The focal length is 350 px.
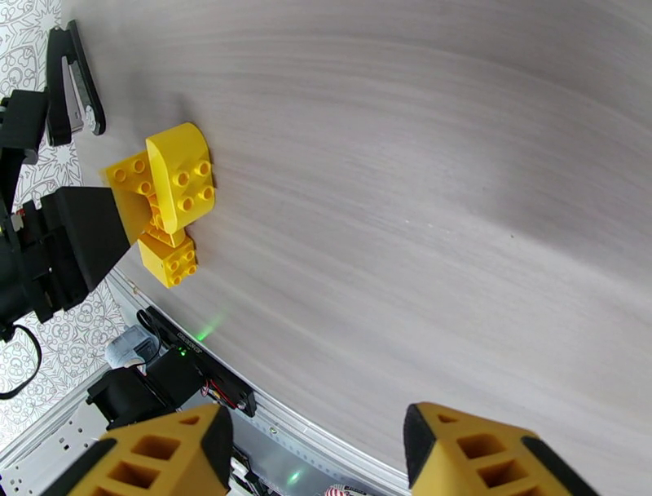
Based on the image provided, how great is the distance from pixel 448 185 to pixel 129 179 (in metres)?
0.195

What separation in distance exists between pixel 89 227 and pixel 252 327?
151 millimetres

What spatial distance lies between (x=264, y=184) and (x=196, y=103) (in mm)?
66

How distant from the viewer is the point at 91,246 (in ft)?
0.508

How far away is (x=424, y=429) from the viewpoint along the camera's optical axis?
0.074m

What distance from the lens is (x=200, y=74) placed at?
162 millimetres

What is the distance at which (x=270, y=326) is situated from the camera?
245 mm

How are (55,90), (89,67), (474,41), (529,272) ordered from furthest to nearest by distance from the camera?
(89,67), (55,90), (529,272), (474,41)

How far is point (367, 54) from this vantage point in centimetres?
10.9

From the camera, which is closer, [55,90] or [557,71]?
[557,71]

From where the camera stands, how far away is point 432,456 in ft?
0.217

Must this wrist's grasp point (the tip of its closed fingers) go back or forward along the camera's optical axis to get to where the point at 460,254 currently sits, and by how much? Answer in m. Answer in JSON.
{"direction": "forward", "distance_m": 0.040}

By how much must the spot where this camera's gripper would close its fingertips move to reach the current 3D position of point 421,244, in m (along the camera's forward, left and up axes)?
(0.049, -0.038, 0.052)

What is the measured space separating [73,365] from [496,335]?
751 mm

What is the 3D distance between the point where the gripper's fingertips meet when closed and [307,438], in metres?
0.285

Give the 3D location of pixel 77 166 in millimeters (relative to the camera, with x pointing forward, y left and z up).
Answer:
(434, 402, 141)

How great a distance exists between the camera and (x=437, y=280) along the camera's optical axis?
5.61 inches

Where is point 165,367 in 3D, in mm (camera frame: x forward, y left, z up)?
(358, 186, -136)

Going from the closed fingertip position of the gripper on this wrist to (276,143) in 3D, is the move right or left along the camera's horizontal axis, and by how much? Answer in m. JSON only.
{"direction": "left", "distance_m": 0.024}

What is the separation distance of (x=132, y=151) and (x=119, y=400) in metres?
0.254

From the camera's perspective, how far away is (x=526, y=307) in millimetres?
121

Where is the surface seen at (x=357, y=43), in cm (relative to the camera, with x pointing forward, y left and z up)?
(10.9, -1.3, 7.7)

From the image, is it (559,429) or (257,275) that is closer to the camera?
(559,429)

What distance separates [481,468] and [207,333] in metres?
0.320

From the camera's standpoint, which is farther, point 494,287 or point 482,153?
point 494,287

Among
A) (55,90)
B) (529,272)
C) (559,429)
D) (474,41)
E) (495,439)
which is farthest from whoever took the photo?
(55,90)

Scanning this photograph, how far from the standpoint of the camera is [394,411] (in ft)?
0.693
